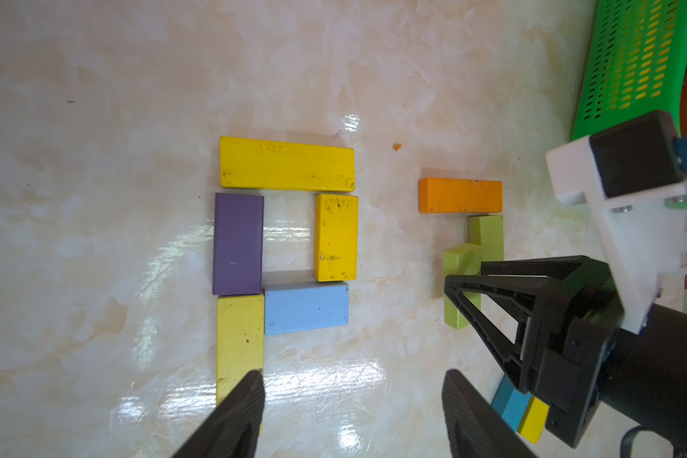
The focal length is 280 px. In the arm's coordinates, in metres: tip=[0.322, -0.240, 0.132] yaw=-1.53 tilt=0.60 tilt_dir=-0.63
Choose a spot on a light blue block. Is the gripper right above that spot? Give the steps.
Light blue block: at (306, 306)
Where the gripper would land: (298, 304)
Gap right in the picture ~ 0.006 m
Gap up in the picture ~ -0.002 m
Picture right, in the arm's axes = (cos(yaw), sin(yaw)) = (cos(-1.53), sin(-1.53)) = (0.041, -0.999)
Picture up, in the arm's axes = (-sin(yaw), cos(yaw)) = (0.999, 0.041)
Move = gap right * picture right + gap up * picture up = 0.006 * (0.041, -0.999) + (-0.002) * (0.999, 0.041) = (-0.002, -0.006) m
New position = tip + move = (0.322, -0.240) + (-0.002, -0.006) = (0.320, -0.246) m
Distance to move = sqrt((-0.002)**2 + (-0.006)**2) = 0.006 m
Lined up (within 0.02 m)? 0.006 < 0.02, so yes
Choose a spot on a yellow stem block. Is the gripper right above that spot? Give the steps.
Yellow stem block: at (241, 335)
Where the gripper would land: (298, 304)
Gap right in the picture ~ -0.037 m
Gap up in the picture ~ -0.016 m
Picture right, in the arm's axes = (cos(yaw), sin(yaw)) = (cos(-1.53), sin(-1.53)) = (0.041, -0.999)
Picture up, in the arm's axes = (-sin(yaw), cos(yaw)) = (0.999, 0.041)
Move = gap right * picture right + gap up * picture up = -0.037 * (0.041, -0.999) + (-0.016) * (0.999, 0.041) = (-0.018, 0.036) m
New position = tip + move = (0.322, -0.240) + (-0.018, 0.036) = (0.304, -0.204) m
Distance to move = sqrt((-0.018)**2 + 0.036**2) = 0.040 m
Lined up (within 0.02 m)? 0.040 >= 0.02, so no
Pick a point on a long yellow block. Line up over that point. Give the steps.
Long yellow block: at (286, 163)
Where the gripper would land: (298, 304)
Gap right in the picture ~ -0.007 m
Gap up in the picture ~ 0.089 m
Picture right, in the arm's axes = (cos(yaw), sin(yaw)) = (cos(-1.53), sin(-1.53)) = (0.041, -0.999)
Picture up, in the arm's axes = (-sin(yaw), cos(yaw)) = (0.999, 0.041)
Move = gap right * picture right + gap up * picture up = -0.007 * (0.041, -0.999) + 0.089 * (0.999, 0.041) = (0.089, 0.011) m
New position = tip + move = (0.322, -0.240) + (0.089, 0.011) = (0.411, -0.229) m
Distance to move = sqrt(0.089**2 + 0.011**2) = 0.090 m
Lined up before moving (within 0.02 m)? 0.090 >= 0.02, so no
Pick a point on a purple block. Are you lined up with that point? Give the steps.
Purple block: at (239, 243)
Where the gripper would land: (298, 304)
Gap right in the picture ~ -0.037 m
Gap up in the picture ~ 0.041 m
Picture right, in the arm's axes = (cos(yaw), sin(yaw)) = (cos(-1.53), sin(-1.53)) = (0.041, -0.999)
Picture up, in the arm's axes = (-sin(yaw), cos(yaw)) = (0.999, 0.041)
Move = gap right * picture right + gap up * picture up = -0.037 * (0.041, -0.999) + 0.041 * (0.999, 0.041) = (0.039, 0.039) m
New position = tip + move = (0.322, -0.240) + (0.039, 0.039) = (0.361, -0.201) m
Distance to move = sqrt(0.039**2 + 0.039**2) = 0.055 m
Lined up (within 0.02 m)? 0.055 >= 0.02, so no
